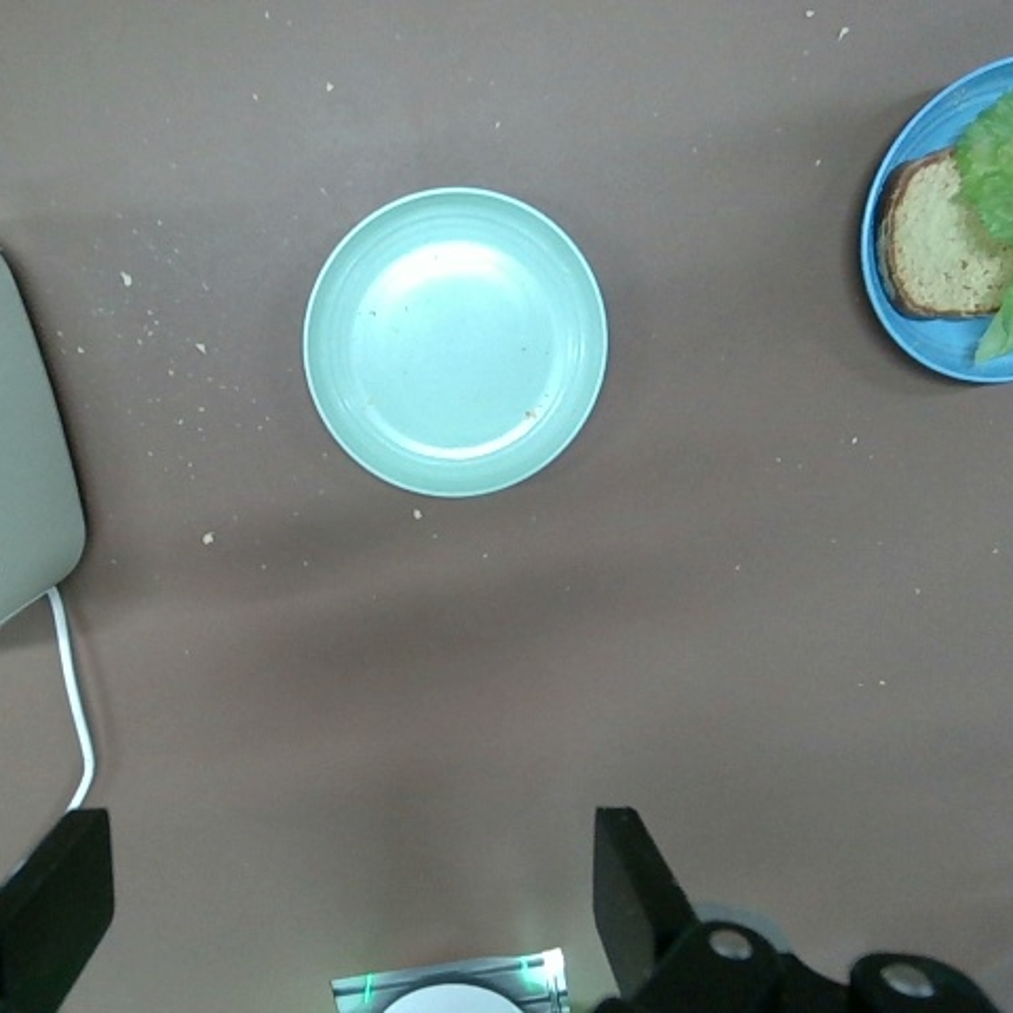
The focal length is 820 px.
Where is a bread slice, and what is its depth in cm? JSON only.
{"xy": [942, 269], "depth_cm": 52.8}
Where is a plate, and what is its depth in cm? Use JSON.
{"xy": [454, 332], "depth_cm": 54.9}
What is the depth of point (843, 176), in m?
0.53
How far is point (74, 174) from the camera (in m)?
0.53
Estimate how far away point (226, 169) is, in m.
0.53
